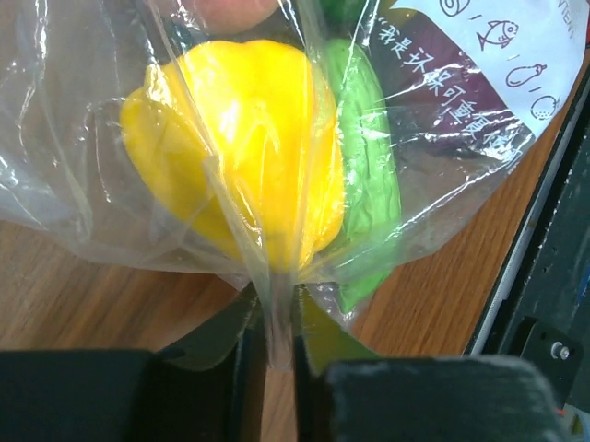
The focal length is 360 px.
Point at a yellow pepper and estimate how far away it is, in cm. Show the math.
Location: (249, 112)
Edge pixels: (136, 168), (338, 145)
Size in the image = √((338 - 136)² + (168 - 145)²) = 203 px
Physical size ≈ 7.8 cm
Depth = focal length × physical size / size in the image = 360 × 7.8 / 203 = 13.8 cm
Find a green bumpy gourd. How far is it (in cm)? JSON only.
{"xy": [373, 203], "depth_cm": 15.5}
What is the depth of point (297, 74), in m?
0.132
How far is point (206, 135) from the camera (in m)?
0.127
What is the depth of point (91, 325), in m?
0.164
